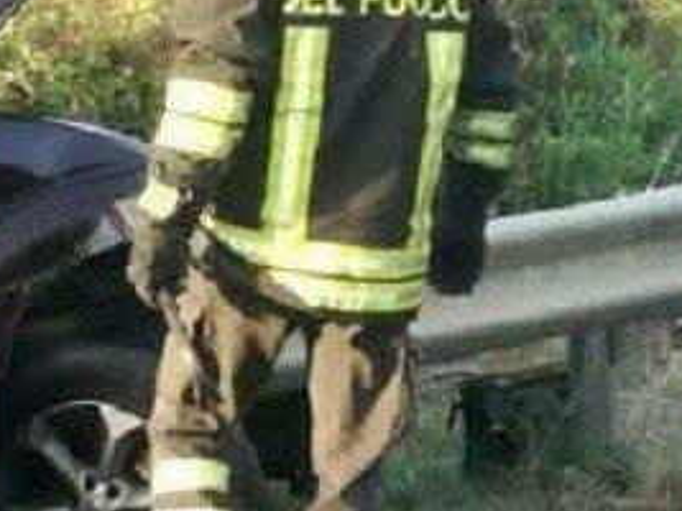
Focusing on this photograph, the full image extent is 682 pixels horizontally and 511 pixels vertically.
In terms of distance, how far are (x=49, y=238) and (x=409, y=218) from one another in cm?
78

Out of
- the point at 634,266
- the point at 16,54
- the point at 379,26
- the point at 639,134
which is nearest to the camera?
the point at 379,26

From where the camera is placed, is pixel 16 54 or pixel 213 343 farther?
pixel 16 54

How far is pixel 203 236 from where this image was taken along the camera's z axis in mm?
3912

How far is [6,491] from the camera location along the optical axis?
14.5 feet

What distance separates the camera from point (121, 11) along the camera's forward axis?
8834 mm

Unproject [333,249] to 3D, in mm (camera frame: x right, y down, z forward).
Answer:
(-14, -11, 3811)

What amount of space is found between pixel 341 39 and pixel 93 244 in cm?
82

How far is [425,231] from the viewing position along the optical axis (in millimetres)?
3967

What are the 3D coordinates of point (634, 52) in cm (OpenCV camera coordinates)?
(152, -105, 1114)

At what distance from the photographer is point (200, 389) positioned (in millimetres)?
3914

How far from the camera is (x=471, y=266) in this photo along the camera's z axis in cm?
427

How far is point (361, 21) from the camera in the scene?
12.3 ft

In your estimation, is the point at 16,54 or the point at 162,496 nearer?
the point at 162,496

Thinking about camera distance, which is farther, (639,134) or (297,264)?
(639,134)

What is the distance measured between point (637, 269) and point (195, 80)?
2167 mm

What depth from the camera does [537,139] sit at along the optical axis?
32.1ft

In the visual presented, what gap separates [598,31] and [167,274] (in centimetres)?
784

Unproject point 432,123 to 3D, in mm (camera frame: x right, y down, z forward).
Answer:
(166, -238, 3891)

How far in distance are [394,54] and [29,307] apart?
3.45ft

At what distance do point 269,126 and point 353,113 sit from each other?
15 cm

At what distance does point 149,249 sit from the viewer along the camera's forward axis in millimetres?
3691

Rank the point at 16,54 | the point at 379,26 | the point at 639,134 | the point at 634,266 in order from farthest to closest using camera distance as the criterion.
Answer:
1. the point at 639,134
2. the point at 16,54
3. the point at 634,266
4. the point at 379,26
